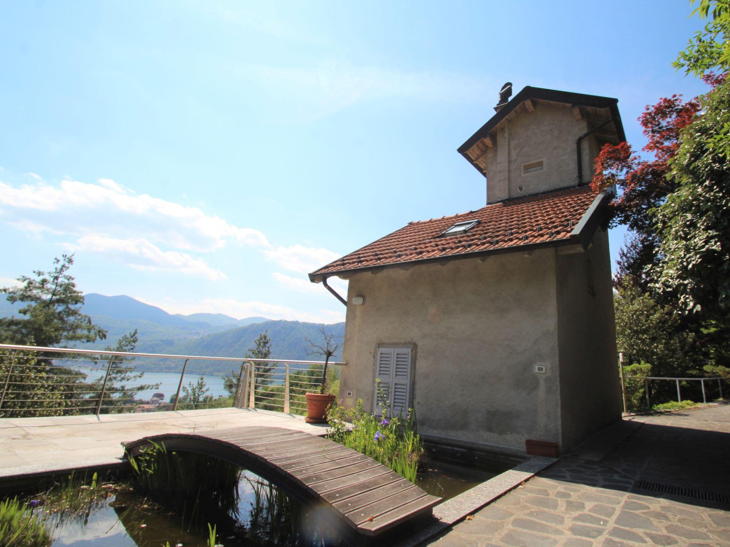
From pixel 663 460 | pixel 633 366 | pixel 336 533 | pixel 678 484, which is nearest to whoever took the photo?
pixel 336 533

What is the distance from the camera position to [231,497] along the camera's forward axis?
4.43 meters

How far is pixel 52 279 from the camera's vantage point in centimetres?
3017

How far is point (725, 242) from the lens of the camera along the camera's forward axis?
15.2ft

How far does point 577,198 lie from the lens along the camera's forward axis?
25.8 feet

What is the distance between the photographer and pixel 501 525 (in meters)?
3.04

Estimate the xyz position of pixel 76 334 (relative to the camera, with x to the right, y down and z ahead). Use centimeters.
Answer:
(-2192, 466, 2911)

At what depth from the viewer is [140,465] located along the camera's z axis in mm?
4440

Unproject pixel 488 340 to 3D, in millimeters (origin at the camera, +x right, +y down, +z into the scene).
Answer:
(2095, 1129, 6341)

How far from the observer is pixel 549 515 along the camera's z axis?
3278 mm

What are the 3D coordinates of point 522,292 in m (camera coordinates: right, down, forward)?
(2.59, 0.31, 6.16)

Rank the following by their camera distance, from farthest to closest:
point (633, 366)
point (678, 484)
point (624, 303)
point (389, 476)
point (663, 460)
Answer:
point (624, 303) > point (633, 366) > point (663, 460) > point (678, 484) > point (389, 476)

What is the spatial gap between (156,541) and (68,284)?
3486 centimetres

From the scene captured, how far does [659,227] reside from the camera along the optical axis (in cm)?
567

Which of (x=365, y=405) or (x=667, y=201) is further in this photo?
(x=365, y=405)

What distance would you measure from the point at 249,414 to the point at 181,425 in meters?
1.97

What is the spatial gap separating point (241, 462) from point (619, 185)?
8216mm

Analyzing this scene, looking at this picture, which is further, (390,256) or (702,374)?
(702,374)

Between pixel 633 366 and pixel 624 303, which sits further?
pixel 624 303

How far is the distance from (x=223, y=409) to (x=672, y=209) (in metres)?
9.43

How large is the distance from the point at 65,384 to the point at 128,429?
154 cm

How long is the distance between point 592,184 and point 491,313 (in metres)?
3.96

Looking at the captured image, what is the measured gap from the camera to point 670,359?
47.8 feet
